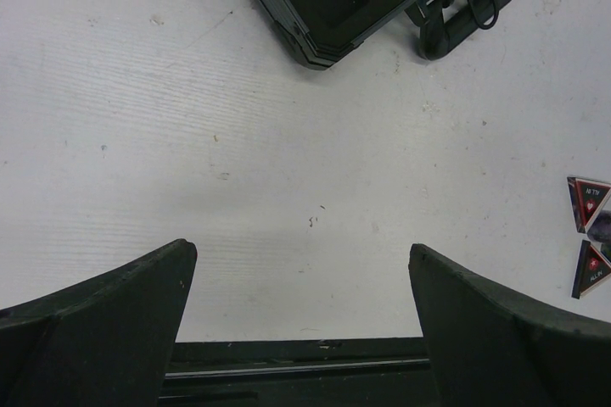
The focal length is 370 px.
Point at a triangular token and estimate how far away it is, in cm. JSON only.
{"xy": [591, 191], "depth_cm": 41.5}
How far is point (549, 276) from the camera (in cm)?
42.1
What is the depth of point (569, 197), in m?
0.414
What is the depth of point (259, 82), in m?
0.289
